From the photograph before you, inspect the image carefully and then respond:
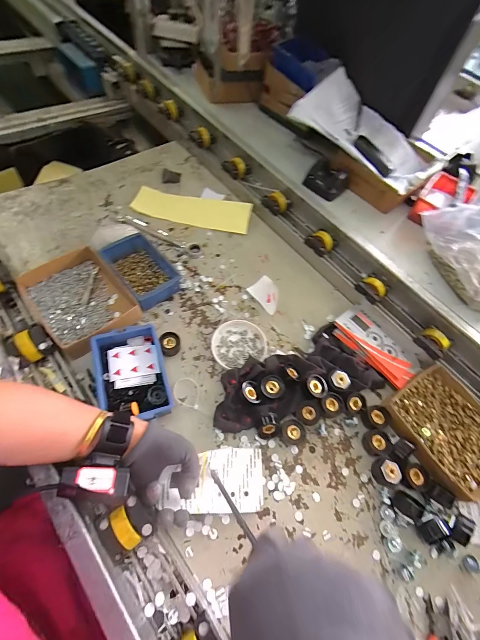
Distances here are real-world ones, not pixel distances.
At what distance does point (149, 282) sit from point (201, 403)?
25.3cm

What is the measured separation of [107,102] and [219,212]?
54.8cm

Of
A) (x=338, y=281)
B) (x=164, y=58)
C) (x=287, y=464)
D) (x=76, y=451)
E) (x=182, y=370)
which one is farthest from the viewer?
(x=164, y=58)

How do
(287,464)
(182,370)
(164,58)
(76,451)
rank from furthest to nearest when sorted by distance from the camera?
(164,58) > (182,370) > (287,464) > (76,451)

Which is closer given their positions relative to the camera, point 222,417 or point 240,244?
point 222,417

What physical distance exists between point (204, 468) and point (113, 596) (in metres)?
0.151

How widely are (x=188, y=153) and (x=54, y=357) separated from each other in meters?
0.615

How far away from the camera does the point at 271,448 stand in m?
0.438

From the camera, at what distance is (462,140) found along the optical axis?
907 millimetres

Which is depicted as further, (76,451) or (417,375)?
(417,375)

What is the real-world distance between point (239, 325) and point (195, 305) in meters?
0.098

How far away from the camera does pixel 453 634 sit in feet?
1.177

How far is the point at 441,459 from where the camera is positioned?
43.4 cm

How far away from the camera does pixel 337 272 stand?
584mm

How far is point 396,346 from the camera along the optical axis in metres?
0.527

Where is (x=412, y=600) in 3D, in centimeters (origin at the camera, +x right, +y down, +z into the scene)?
(22.6, 36.9, 36.8)

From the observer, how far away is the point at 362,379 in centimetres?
49.3

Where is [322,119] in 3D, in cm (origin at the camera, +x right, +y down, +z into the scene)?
(19.3, -46.9, 65.3)

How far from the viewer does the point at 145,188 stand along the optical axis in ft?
2.199

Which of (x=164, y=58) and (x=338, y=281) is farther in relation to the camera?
(x=164, y=58)

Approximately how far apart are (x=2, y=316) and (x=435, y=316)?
74.3 centimetres

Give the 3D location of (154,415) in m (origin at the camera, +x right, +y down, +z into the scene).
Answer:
(-0.119, 0.134, 0.391)

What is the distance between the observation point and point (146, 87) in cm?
78.1
